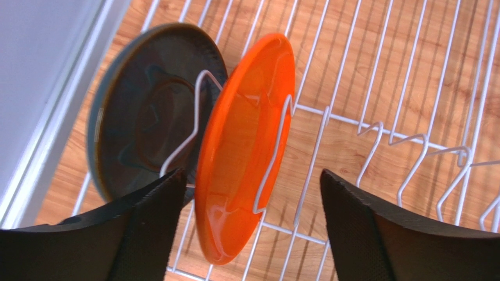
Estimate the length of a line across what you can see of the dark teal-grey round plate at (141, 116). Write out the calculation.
Actual span ≈ 11.5 cm
Opposite edges: (94, 182), (198, 27)
Apparent span = √((198 - 94)² + (182 - 27)²) = 187 px
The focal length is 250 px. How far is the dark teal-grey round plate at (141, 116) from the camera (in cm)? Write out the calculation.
Distance = focal length · actual span / apparent span = 250 · 11.5 / 187 = 15.4 cm
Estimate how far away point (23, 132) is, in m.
0.291
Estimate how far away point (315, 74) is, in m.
0.261
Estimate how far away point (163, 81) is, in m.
0.164
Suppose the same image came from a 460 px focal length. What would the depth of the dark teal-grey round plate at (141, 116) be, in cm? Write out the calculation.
Distance = focal length · actual span / apparent span = 460 · 11.5 / 187 = 28.3 cm
